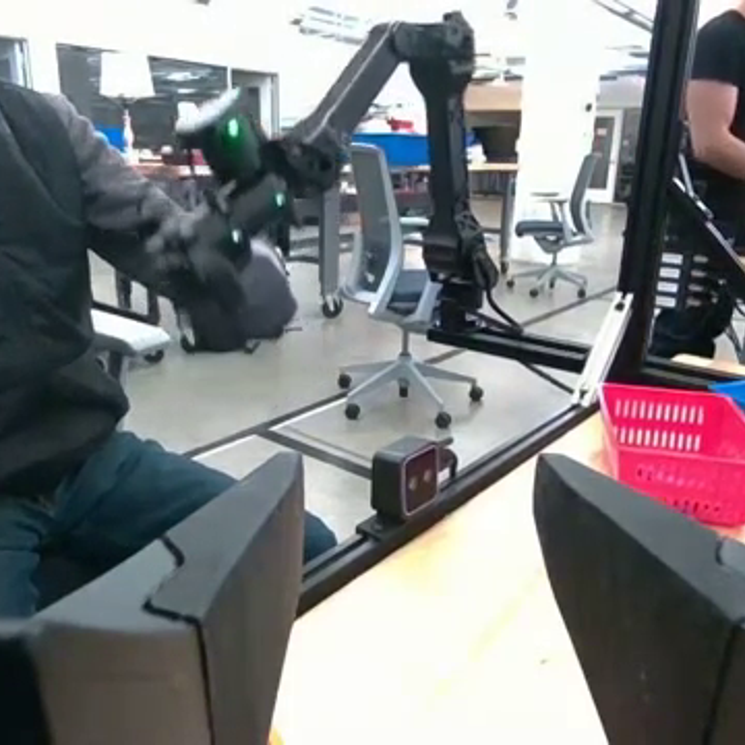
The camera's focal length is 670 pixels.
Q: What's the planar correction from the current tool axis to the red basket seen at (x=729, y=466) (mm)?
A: The sideways and vertical offset from the gripper's axis to the red basket seen at (x=729, y=466) is 249 mm to the right and 177 mm down.
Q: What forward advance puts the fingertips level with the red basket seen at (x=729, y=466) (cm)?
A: The forward distance from the fingertips along the gripper's axis to the red basket seen at (x=729, y=466) is 32.6 cm.
